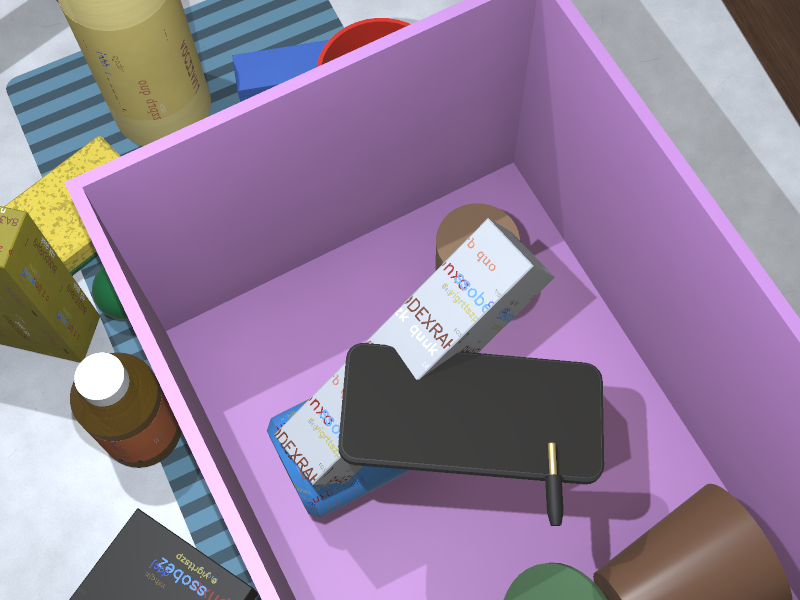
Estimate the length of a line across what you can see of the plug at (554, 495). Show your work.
Real size ≈ 4.4 cm
Opposite edges: (551, 442), (556, 525)
Apparent size = √((556 − 551)² + (525 − 442)²) = 83 px
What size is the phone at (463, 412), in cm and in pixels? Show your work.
Real size ≈ 14.5 cm
Opposite edges: (342, 402), (603, 424)
Apparent size = √((603 − 342)² + (424 − 402)²) = 262 px
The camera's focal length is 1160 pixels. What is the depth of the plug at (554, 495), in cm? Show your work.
Distance from the camera = focal length × real size ÷ apparent size = 1160 × 4.4 ÷ 83 = 61.5 cm
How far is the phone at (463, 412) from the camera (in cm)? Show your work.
Distance from the camera = focal length × real size ÷ apparent size = 1160 × 14.5 ÷ 262 = 64.2 cm
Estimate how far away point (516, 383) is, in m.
0.649
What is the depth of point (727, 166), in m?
0.869
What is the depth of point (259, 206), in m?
0.735
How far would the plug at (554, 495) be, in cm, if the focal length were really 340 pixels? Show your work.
Distance from the camera = focal length × real size ÷ apparent size = 340 × 4.4 ÷ 83 = 18.0 cm
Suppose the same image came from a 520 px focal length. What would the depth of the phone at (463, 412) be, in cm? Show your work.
Distance from the camera = focal length × real size ÷ apparent size = 520 × 14.5 ÷ 262 = 28.8 cm
